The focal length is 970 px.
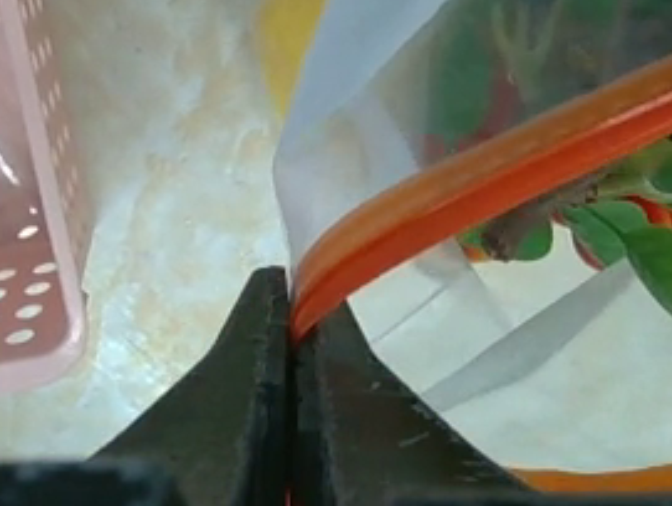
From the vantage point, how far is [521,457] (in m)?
0.41

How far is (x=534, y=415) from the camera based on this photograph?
15.74 inches

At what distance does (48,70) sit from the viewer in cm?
29.6

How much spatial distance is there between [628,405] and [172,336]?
186 mm

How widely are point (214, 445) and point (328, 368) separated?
0.90 inches

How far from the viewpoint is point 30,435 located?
0.38 m

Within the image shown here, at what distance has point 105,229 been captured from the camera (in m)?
0.35

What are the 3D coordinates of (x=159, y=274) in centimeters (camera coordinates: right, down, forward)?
(-6.6, 0.7, 36.2)

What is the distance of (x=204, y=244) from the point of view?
35.9 centimetres

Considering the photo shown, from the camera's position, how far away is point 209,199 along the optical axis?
353 millimetres

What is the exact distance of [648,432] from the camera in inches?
16.05

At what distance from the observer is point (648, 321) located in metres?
0.39

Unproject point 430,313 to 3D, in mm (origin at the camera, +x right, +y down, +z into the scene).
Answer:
(36, 23, 379)

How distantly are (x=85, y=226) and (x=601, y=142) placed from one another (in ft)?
0.82

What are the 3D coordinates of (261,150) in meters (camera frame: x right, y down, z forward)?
(-0.027, -0.037, 0.348)
